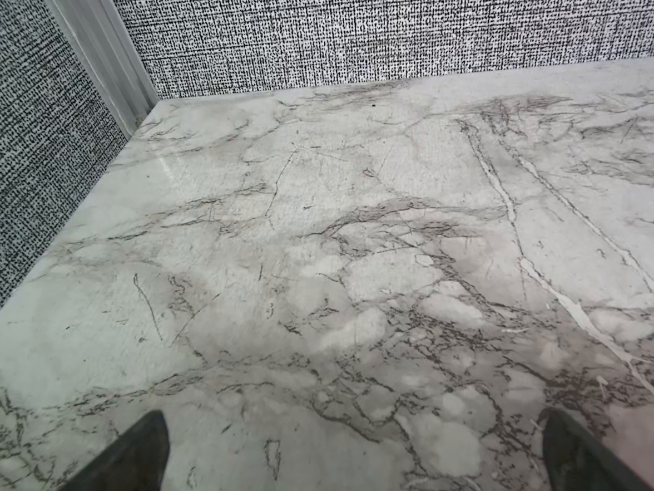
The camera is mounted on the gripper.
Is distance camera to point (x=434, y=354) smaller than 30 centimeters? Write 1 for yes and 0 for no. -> 1
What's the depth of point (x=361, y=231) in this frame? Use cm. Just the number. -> 25.9
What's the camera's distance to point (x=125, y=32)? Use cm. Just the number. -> 41.7
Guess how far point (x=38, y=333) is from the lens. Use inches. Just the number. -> 9.8
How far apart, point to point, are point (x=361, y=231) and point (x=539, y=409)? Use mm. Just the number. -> 138
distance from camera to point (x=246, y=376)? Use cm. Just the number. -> 20.9
